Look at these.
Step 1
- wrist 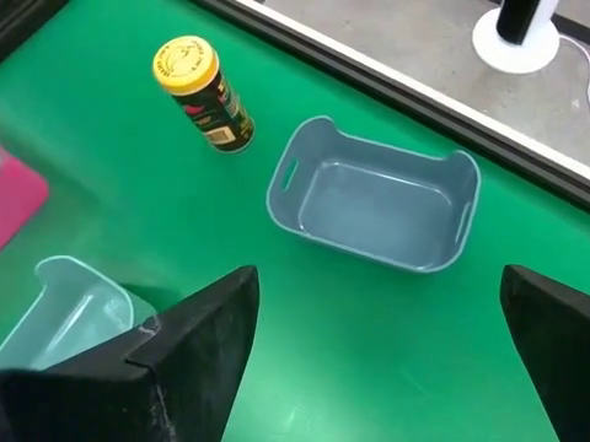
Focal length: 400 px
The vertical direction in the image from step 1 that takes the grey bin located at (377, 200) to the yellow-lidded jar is up.
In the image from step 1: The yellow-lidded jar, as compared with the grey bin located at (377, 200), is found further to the left in the image.
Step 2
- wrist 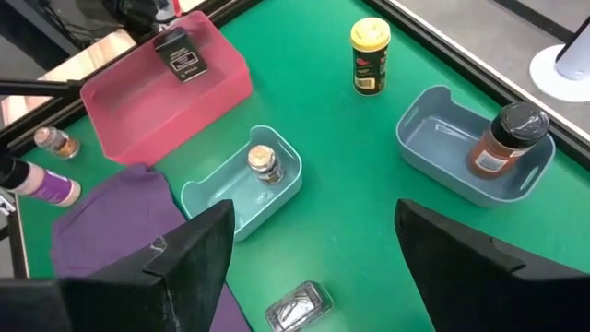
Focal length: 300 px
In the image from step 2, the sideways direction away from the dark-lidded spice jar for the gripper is left.
